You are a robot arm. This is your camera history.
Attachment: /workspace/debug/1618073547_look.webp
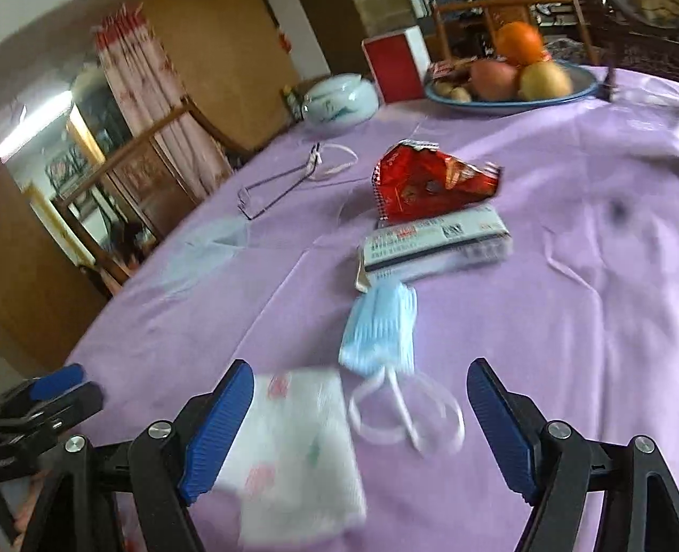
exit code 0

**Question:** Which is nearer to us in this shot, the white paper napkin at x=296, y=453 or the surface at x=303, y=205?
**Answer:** the white paper napkin at x=296, y=453

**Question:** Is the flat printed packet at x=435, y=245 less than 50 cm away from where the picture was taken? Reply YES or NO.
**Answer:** YES

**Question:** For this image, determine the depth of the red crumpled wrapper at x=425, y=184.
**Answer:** 24.9 cm

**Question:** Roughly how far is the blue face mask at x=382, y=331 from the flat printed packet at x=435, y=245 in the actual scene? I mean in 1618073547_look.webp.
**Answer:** 7.9 cm

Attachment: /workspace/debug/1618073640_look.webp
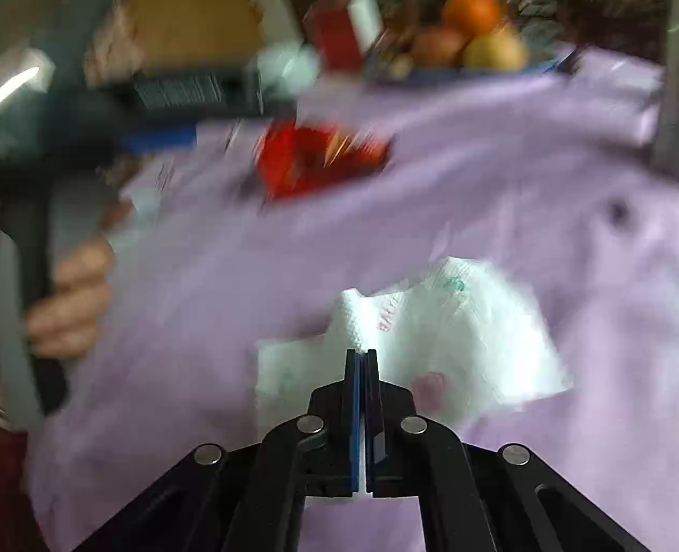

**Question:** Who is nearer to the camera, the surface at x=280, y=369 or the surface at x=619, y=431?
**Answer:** the surface at x=619, y=431

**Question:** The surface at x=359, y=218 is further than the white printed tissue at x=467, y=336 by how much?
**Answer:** 9.3 cm

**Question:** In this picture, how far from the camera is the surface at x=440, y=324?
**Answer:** 13.6 cm

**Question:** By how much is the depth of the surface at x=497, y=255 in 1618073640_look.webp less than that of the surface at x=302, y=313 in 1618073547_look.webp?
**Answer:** 7.5 cm

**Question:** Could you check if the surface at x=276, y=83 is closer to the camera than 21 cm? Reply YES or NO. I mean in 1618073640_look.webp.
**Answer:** NO

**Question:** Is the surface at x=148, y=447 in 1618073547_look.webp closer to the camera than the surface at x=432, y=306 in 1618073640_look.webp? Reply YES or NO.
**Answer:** YES

